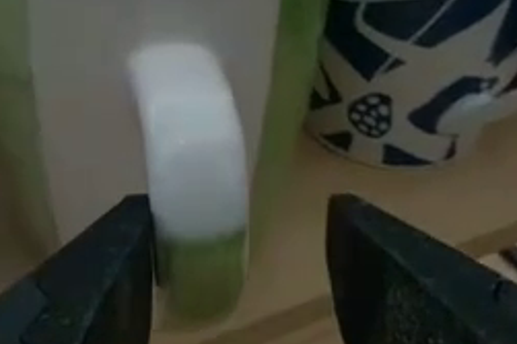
> To guide a person at the camera from the white handle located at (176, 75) to the green mug, do I say go right or left?
left
> On which side should I place a label so it stays clear of the white handle, right or left?
right
> If the camera panned left, would the green mug's distance from the centre of the view grow?
no
